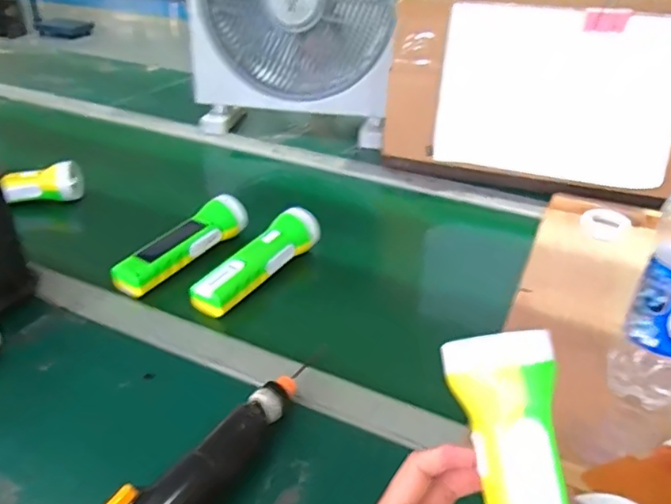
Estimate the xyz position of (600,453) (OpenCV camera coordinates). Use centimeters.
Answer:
(21.0, 15.9, 45.2)

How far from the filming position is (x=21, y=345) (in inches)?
21.91

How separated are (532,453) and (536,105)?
627 millimetres

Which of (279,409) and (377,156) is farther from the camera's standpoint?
(377,156)

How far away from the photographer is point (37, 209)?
811mm

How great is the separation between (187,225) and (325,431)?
345 millimetres

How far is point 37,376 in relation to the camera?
524 mm

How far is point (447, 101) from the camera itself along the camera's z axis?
2.618ft

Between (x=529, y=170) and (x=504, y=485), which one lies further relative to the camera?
(x=529, y=170)

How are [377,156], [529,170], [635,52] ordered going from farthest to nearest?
[377,156] → [529,170] → [635,52]

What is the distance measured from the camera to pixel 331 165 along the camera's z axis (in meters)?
0.96

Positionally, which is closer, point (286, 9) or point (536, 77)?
point (536, 77)

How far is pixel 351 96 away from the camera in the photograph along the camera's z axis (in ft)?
3.35

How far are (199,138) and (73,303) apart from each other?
0.50m

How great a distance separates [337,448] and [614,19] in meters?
0.61

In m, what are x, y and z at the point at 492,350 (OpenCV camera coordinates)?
(0.074, 0.047, 0.271)

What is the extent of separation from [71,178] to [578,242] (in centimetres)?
69.0

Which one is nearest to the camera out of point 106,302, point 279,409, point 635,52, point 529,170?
point 279,409

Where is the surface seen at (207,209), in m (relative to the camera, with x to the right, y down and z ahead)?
(-0.160, -0.053, 0.712)

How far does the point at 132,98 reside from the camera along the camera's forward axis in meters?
1.27

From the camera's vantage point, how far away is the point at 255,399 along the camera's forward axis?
465 millimetres

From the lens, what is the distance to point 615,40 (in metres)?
0.71

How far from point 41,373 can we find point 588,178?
2.326 feet
